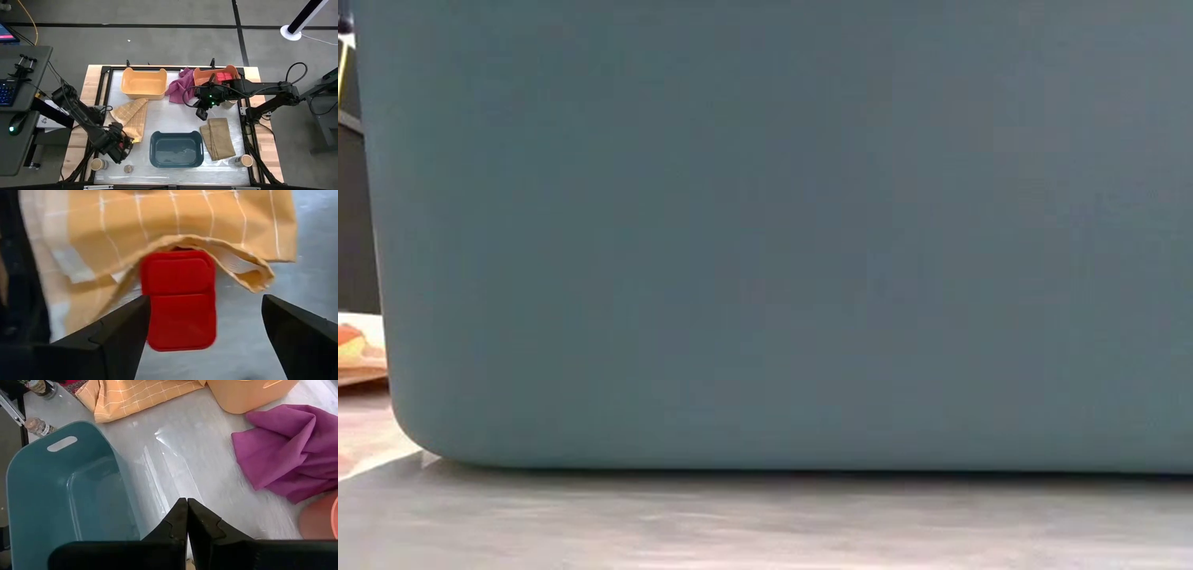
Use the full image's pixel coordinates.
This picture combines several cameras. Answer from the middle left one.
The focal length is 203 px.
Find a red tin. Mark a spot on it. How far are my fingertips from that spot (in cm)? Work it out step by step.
Where the fingertips would meet: pixel (208, 304), depth ≈ 11.0 cm
Red tin: pixel (179, 302), depth ≈ 12.3 cm
Forward = object depth - fingertip depth = 12.3 - 11.0 = 1.3 cm
Right of the fingertips ≈ -1.6 cm
Down from the fingertips ≈ 0.1 cm
Total distance = √(forward² + right² + down²) = √(1.3² + (-1.6)² + 0.1²) = 2.1 cm
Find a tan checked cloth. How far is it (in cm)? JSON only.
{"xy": [176, 211], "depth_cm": 17.9}
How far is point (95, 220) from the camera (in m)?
0.173
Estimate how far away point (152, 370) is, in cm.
22.0
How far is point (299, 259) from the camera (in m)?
0.208
